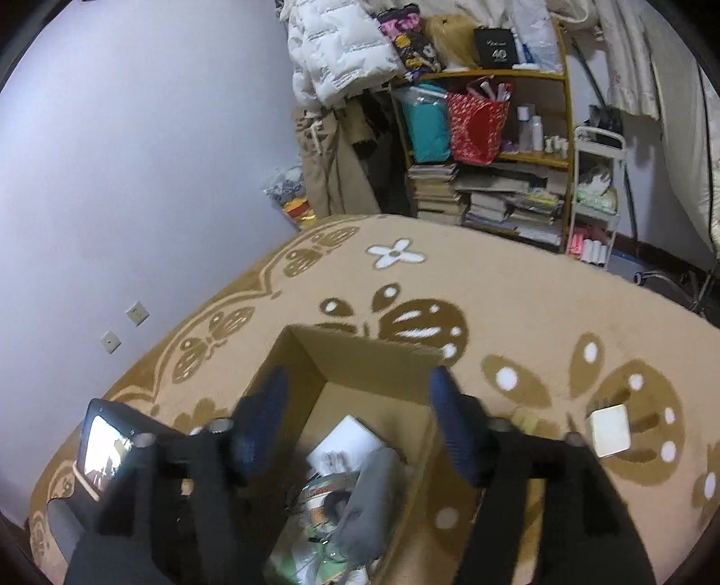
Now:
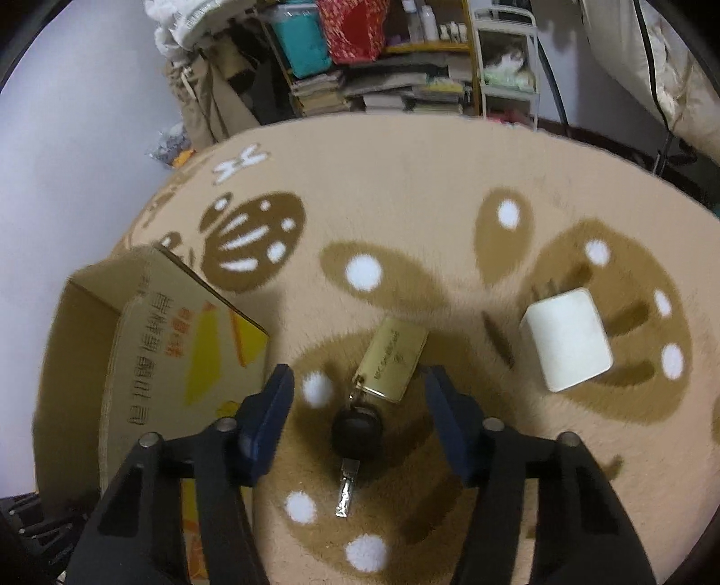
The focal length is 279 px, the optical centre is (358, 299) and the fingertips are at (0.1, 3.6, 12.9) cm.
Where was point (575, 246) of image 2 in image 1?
[623, 377]
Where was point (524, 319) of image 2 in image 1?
[588, 419]
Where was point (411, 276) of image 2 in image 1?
[534, 386]
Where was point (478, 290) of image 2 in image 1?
[567, 399]
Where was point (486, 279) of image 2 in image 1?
[572, 394]
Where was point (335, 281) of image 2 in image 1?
[489, 381]
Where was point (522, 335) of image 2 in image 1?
[585, 427]
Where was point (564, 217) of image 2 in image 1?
[621, 357]
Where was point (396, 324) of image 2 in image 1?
[523, 413]
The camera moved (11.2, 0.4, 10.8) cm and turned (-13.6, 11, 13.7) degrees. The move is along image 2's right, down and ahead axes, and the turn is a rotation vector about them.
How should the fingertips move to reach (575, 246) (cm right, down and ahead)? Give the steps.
Match in image 1: (623, 377)
Lens distortion: too large to triangulate
Estimated depth ≈ 15.4 cm
Right of the camera ≈ 15.7 cm
Down from the camera ≈ -3.8 cm
From the fingertips = (right, down, depth) - fingertips = (15.7, -3.8, 15.4) - (0.1, 3.6, 12.9) = (15.6, -7.4, 2.5) cm
Is that point where the fingertips would close? no
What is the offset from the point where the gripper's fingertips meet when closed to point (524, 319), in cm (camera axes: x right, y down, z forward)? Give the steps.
Match in image 1: (588, 419)
Lens distortion: too large to triangulate
Estimated depth ≈ 13.6 cm
Right of the camera ≈ 9.3 cm
Down from the camera ≈ 1.2 cm
From the fingertips = (right, down, depth) - fingertips = (9.3, 1.2, 13.6) - (0.1, 3.6, 12.9) = (9.2, -2.4, 0.7) cm
Is that point where the fingertips would close? no
